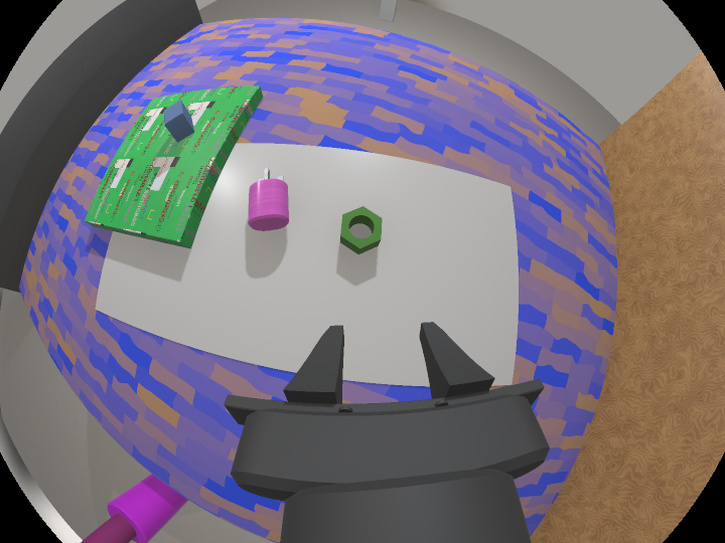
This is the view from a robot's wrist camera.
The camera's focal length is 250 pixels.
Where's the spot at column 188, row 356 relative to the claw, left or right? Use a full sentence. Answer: Relative to the end effector, the spot at column 188, row 356 falls on the left.
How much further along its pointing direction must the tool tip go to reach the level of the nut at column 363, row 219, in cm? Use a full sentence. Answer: The forward distance from the fingertips along the gripper's axis to the nut at column 363, row 219 is 14.4 cm.
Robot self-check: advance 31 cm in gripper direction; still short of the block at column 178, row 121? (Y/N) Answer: N.
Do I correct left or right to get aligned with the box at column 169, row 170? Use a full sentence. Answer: With the gripper as reference, the box at column 169, row 170 sits to the left.
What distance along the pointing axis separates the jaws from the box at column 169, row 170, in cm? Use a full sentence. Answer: In the gripper's forward direction, the gap from the tips to the box at column 169, row 170 measures 16.6 cm.
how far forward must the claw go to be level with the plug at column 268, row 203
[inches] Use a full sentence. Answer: The remaining forward travel before the fingers are even with the plug at column 268, row 203 is 4.9 in.
